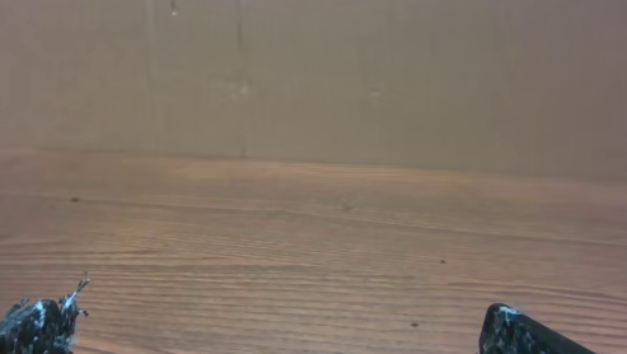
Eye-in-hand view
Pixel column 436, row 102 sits 586mm from the camera.
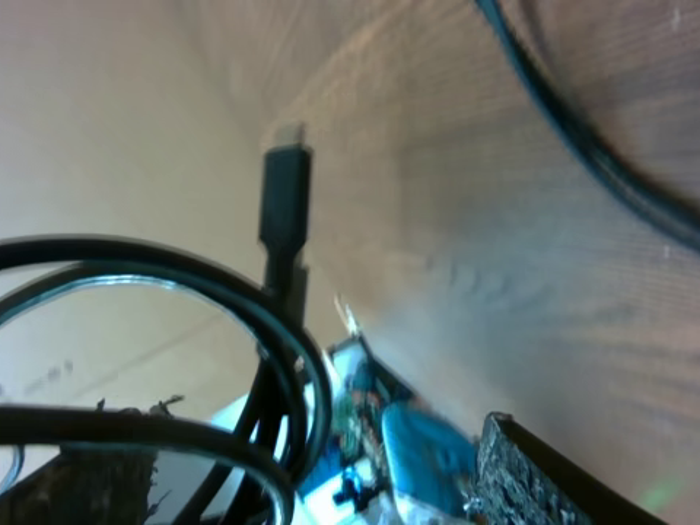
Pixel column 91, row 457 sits 69mm from the camera.
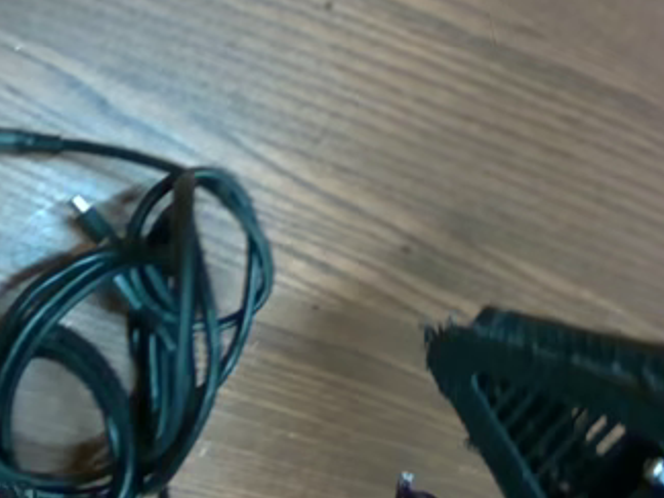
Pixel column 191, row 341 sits 244mm from the camera.
